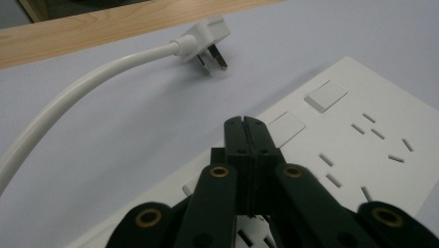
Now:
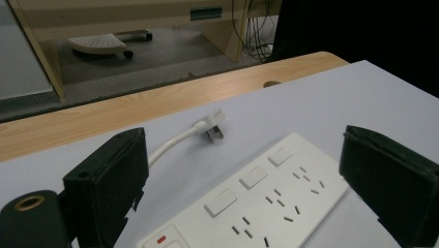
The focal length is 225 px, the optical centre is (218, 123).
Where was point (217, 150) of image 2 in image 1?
[218, 86]
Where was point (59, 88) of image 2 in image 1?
hidden
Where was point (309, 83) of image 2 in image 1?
out of view
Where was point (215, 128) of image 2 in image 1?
[213, 51]
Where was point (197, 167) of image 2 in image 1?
[181, 114]
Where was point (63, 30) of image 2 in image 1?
out of view
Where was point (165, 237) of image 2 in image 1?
out of view
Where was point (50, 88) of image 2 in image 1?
hidden
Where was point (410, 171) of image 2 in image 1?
on the gripper
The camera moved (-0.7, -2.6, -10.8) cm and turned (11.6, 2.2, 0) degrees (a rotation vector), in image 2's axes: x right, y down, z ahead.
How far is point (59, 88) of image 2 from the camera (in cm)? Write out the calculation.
Same point in image 1: hidden, so can't triangulate
Depth ≈ 123.8 cm
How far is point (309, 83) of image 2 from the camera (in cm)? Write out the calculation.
Same point in image 1: out of view, so can't triangulate
Depth ≈ 41.9 cm
